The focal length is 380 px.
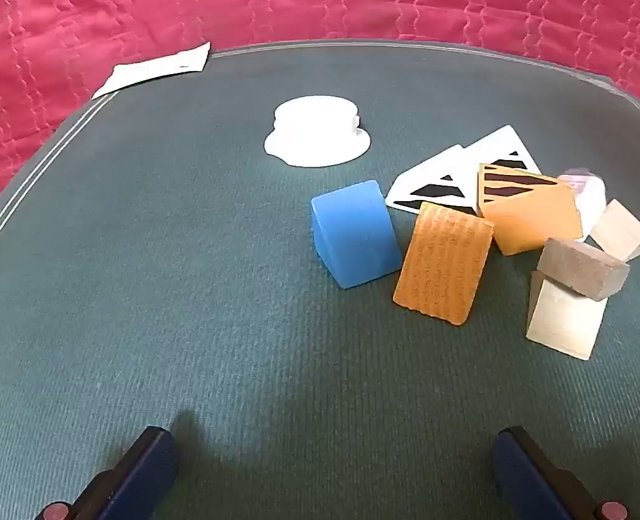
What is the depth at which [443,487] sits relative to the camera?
0.307 feet

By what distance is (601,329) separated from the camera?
13.0 cm

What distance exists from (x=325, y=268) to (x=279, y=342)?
40mm

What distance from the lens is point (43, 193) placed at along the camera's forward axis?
23.2 cm

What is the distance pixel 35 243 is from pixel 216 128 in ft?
0.491

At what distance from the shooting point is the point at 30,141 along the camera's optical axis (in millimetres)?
514

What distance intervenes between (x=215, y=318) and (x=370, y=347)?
0.060 metres

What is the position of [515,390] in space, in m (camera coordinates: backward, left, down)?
(-0.115, -0.068, 0.043)

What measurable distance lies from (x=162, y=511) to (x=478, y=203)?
0.533 feet

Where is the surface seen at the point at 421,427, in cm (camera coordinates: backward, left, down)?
(-10.8, -3.2, 5.1)

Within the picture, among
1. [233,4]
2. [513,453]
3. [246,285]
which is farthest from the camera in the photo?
[233,4]

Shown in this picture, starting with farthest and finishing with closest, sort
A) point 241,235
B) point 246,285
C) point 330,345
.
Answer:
point 241,235
point 246,285
point 330,345

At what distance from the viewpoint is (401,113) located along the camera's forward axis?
27.4 centimetres

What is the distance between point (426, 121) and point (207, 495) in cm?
26.5

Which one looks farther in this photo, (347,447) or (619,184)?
(619,184)

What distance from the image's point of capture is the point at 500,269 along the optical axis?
0.509ft

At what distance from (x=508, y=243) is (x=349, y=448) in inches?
4.22

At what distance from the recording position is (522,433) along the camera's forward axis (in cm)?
8.8

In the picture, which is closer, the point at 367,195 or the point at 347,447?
the point at 347,447

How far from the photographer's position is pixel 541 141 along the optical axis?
0.253 meters

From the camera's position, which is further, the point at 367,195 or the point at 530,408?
the point at 367,195

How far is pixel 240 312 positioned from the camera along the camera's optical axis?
0.144 meters

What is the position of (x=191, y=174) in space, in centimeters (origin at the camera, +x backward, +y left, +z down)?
(-22.1, 7.8, -5.4)
